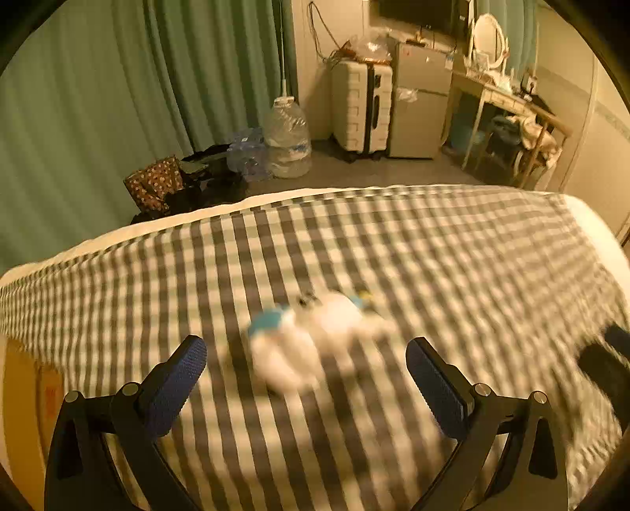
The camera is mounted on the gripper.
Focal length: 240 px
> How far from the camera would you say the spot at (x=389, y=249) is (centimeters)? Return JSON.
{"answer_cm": 18.9}
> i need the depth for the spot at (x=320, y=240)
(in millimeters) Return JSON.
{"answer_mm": 193}
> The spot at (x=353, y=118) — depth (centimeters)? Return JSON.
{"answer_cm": 114.5}
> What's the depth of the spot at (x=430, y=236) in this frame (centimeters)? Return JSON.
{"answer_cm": 19.5}
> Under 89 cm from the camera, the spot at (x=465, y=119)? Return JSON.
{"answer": false}
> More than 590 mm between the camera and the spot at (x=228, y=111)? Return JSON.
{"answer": true}
